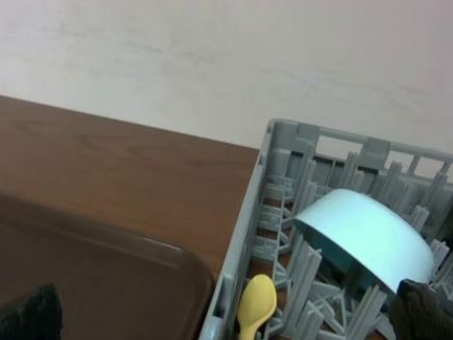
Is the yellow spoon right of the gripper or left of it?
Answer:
Right
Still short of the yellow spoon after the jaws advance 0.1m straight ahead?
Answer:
Yes
